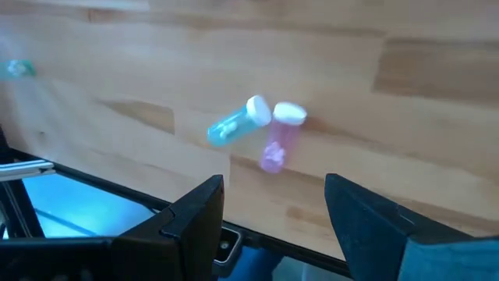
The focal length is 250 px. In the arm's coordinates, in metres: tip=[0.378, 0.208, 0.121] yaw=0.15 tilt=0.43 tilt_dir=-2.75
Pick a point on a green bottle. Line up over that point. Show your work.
Green bottle: pixel (232, 126)
Going straight down, the gripper lands at: (328, 102)
Offset right in the picture: about -0.083 m
Offset up in the picture: about -0.030 m
Picture right, in the arm's axes = (cos(yaw), sin(yaw)) = (cos(0.15), sin(0.15)) = (0.989, 0.149)
Picture up, in the arm's axes = (-sin(yaw), cos(yaw)) = (-0.149, 0.989)
Move = offset right * picture right + offset up * picture up = -0.083 * (0.989, 0.149) + (-0.030) * (-0.149, 0.989) = (-0.078, -0.042) m
Goal = tip + move = (0.378, 0.208) + (-0.078, -0.042) = (0.300, 0.166) m
Length of the move = sqrt((-0.078)^2 + (-0.042)^2) = 0.089 m
Already lined up (within 0.02 m)? 0.089 >= 0.02, so no
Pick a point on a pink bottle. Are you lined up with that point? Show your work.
Pink bottle: pixel (278, 136)
Going straight down, the gripper lands at: (328, 102)
Offset right in the picture: about -0.040 m
Offset up in the picture: about -0.038 m
Picture right, in the arm's axes = (cos(yaw), sin(yaw)) = (cos(0.15), sin(0.15)) = (0.989, 0.149)
Picture up, in the arm's axes = (-sin(yaw), cos(yaw)) = (-0.149, 0.989)
Move = offset right * picture right + offset up * picture up = -0.040 * (0.989, 0.149) + (-0.038) * (-0.149, 0.989) = (-0.034, -0.044) m
Goal = tip + move = (0.378, 0.208) + (-0.034, -0.044) = (0.344, 0.164) m
Length of the move = sqrt((-0.034)^2 + (-0.044)^2) = 0.056 m
Lined up (within 0.02 m)? 0.056 >= 0.02, so no
